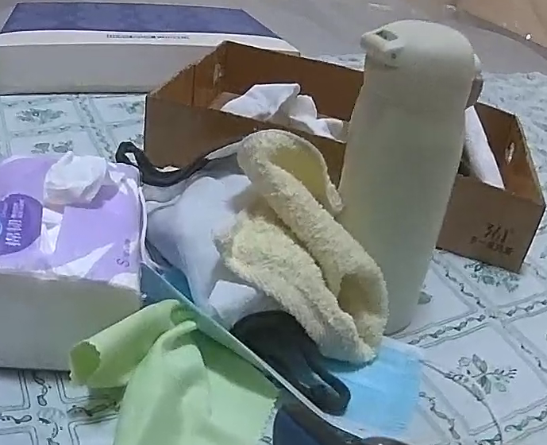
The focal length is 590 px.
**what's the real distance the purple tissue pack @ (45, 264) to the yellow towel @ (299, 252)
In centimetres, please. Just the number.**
13

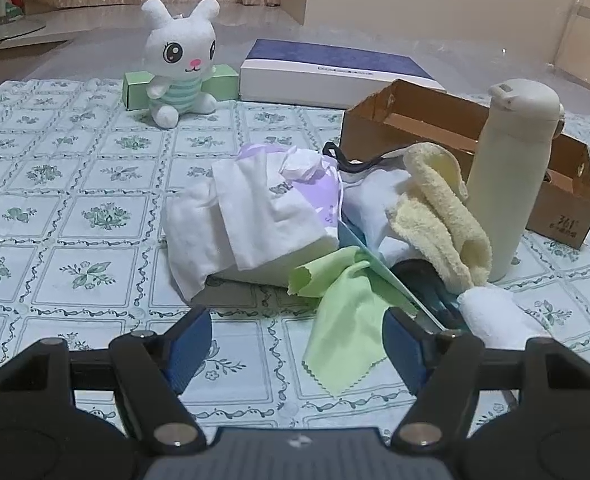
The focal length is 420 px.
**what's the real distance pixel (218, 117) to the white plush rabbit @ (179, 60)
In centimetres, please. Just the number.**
11

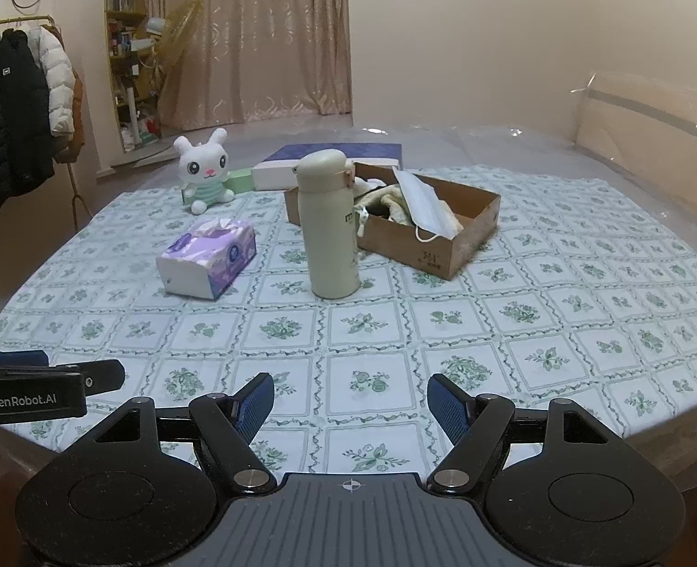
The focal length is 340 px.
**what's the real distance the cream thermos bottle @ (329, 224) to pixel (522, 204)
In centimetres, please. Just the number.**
49

